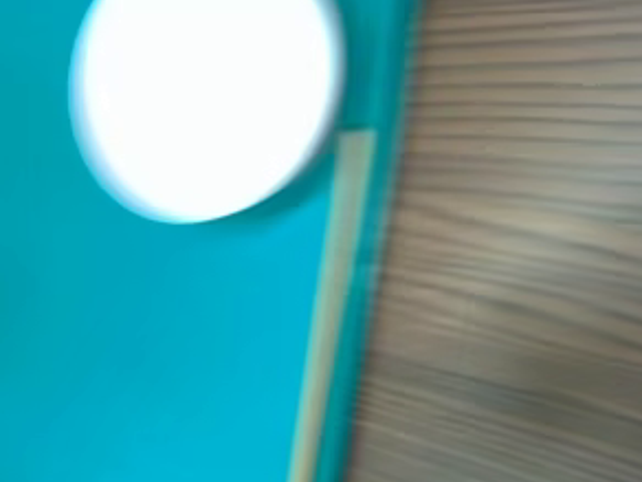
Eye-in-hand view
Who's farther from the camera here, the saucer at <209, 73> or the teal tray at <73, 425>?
the teal tray
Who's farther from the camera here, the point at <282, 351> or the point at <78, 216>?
the point at <78, 216>
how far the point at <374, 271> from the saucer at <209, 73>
approximately 11.8 centimetres
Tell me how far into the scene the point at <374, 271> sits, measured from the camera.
approximately 31.6 centimetres
